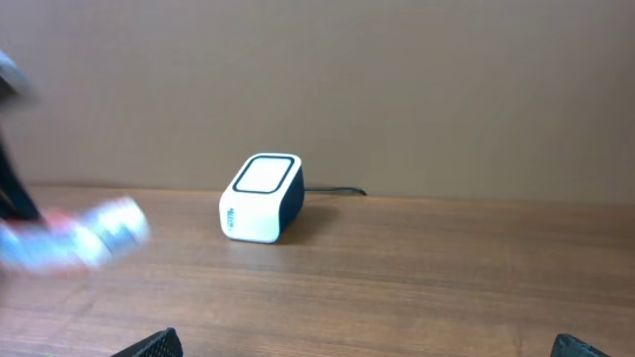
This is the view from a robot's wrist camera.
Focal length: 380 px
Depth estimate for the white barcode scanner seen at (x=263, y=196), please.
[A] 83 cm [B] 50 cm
B
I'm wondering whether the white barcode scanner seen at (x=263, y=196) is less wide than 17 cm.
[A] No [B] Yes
B
